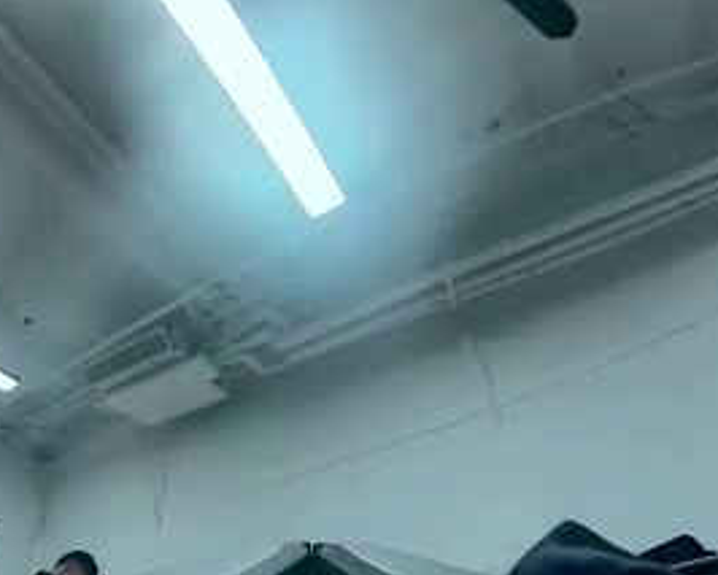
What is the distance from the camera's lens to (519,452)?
6.957 ft

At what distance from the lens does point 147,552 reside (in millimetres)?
2513

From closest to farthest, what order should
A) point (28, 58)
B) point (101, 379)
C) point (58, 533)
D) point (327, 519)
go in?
point (28, 58), point (327, 519), point (101, 379), point (58, 533)

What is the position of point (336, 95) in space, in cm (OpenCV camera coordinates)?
(-13.1, -121.9, 249.5)

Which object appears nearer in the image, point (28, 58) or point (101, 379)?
point (28, 58)

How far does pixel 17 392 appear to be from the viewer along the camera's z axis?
2729mm

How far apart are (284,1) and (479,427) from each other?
268.5 centimetres

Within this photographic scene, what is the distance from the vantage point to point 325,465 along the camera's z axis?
2511mm

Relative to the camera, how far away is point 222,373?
2934 millimetres

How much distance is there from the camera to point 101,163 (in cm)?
214.3

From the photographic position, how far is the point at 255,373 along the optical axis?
3.246 metres

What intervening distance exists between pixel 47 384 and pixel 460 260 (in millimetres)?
3533

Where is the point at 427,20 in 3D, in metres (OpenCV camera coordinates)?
(0.432, -1.628, 2.290)

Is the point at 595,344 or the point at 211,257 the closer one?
the point at 595,344

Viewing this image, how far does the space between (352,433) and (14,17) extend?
3149mm

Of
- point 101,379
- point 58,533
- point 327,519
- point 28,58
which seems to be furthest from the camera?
point 58,533

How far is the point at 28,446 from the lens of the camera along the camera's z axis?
10.911 feet

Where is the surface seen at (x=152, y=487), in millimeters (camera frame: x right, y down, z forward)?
(-1728, 1655, 2887)

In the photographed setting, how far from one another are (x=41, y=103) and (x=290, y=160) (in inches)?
59.83

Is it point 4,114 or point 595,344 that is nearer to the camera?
point 4,114

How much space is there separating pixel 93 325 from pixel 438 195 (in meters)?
2.889

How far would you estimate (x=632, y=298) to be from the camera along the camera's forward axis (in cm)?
242.1

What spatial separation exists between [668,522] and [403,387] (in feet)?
5.698
